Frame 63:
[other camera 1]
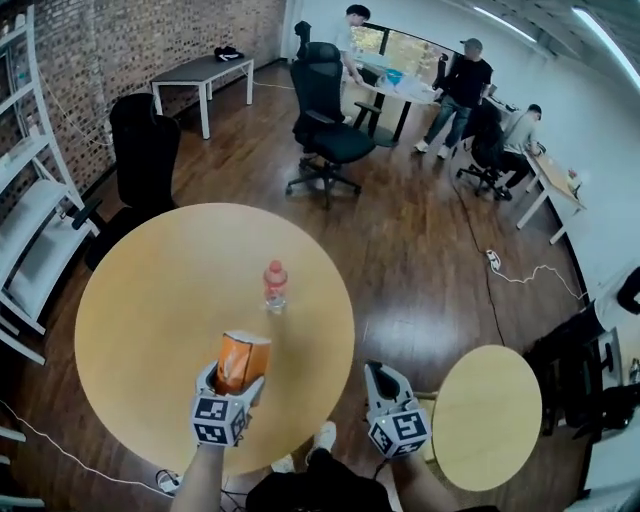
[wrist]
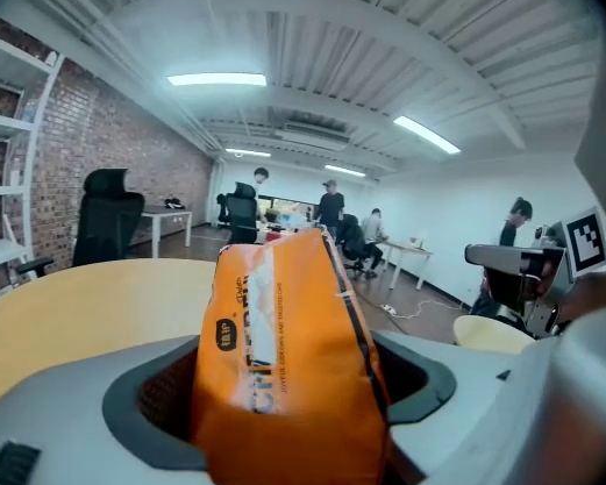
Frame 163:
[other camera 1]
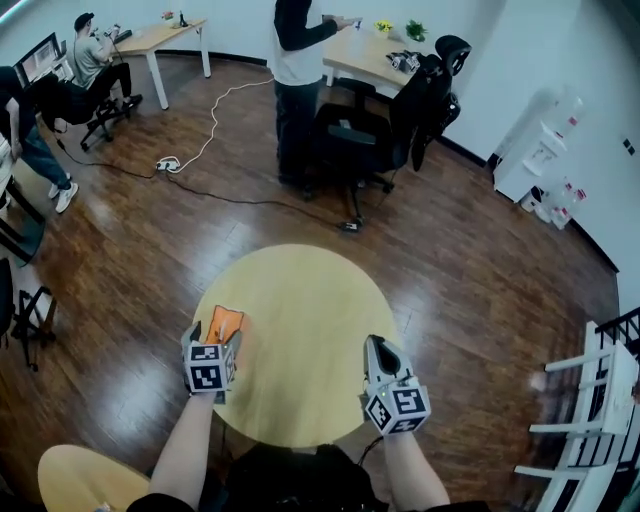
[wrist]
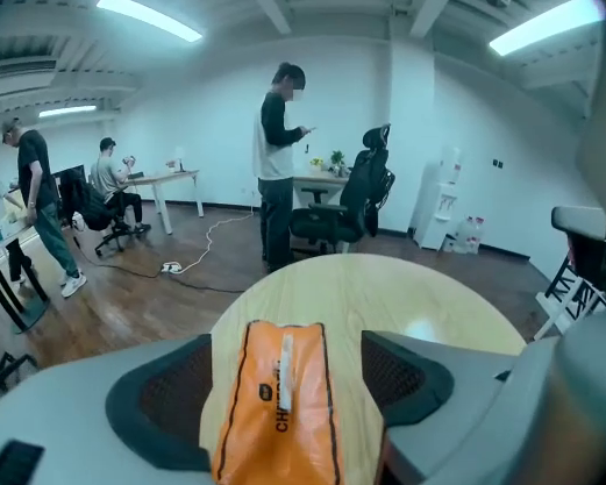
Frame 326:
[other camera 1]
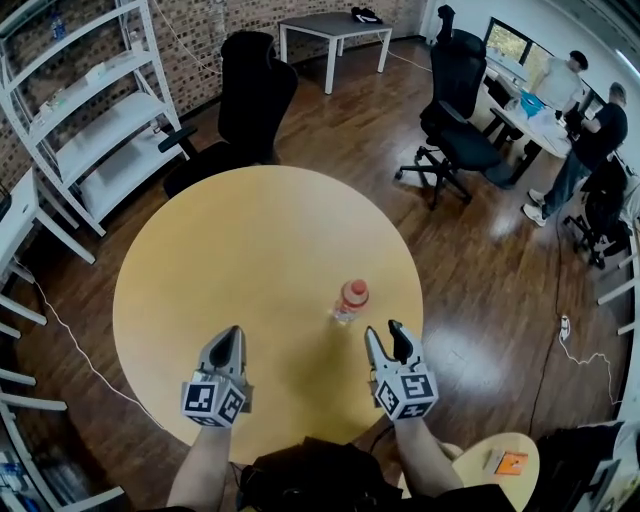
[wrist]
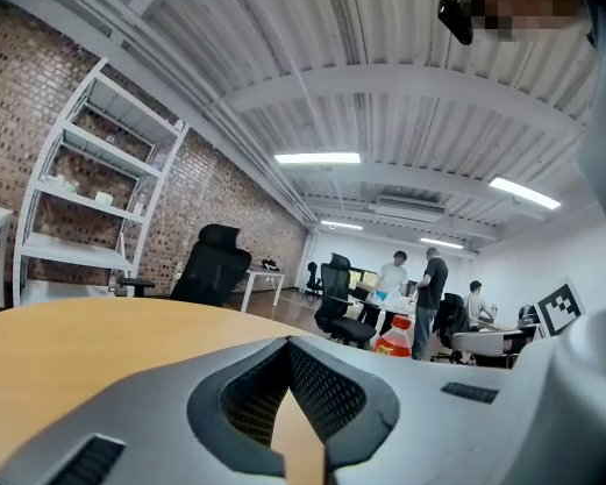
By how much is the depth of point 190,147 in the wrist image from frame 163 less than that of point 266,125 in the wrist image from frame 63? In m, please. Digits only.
1.08
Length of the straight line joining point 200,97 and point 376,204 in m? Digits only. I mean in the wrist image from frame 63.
4.81
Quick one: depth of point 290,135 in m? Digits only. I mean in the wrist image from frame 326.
2.44
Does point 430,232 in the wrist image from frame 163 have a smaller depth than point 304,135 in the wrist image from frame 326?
Yes
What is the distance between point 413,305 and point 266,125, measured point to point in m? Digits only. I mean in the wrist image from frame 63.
4.27
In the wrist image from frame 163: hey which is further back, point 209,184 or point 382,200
point 209,184
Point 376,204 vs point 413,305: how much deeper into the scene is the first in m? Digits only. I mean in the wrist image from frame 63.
2.67
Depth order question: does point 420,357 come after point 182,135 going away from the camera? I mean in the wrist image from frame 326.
Yes
